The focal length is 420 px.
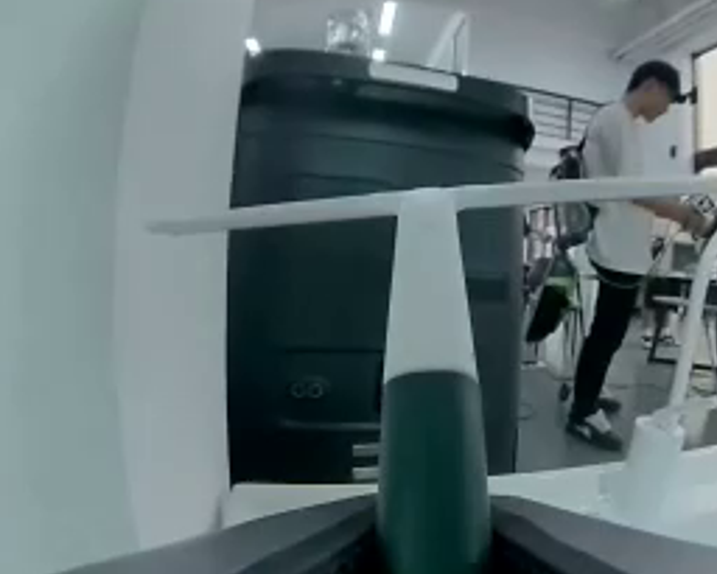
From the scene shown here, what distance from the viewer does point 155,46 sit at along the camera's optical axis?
221 mm

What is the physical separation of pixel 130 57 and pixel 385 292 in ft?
1.556

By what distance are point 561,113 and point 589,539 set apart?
664.9 cm

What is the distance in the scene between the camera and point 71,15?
18.6 centimetres

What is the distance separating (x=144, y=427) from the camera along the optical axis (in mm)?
247

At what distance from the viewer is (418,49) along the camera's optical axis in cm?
533.9

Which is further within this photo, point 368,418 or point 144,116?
point 368,418

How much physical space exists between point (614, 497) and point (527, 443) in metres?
1.404

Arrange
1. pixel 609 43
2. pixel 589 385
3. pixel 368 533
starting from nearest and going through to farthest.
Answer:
pixel 368 533 < pixel 589 385 < pixel 609 43

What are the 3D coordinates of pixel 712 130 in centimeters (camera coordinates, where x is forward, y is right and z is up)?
(475.6, 518.7, 239.8)

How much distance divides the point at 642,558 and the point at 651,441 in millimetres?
408

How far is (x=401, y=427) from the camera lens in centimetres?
9.4

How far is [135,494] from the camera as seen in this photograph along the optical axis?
0.229 m

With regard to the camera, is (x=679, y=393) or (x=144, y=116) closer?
(x=144, y=116)

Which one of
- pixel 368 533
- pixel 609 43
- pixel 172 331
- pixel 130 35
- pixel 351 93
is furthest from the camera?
pixel 609 43

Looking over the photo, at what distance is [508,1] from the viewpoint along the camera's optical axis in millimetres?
4915

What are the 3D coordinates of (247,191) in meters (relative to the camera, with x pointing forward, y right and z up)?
(0.609, -0.162, 0.138)

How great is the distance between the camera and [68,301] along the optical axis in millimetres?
205

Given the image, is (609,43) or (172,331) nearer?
(172,331)

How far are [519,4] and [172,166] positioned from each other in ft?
21.166

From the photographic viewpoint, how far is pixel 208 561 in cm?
7.2

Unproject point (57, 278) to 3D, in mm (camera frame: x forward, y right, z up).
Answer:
(203, -158, 4)

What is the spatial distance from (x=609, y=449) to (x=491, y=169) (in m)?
1.465
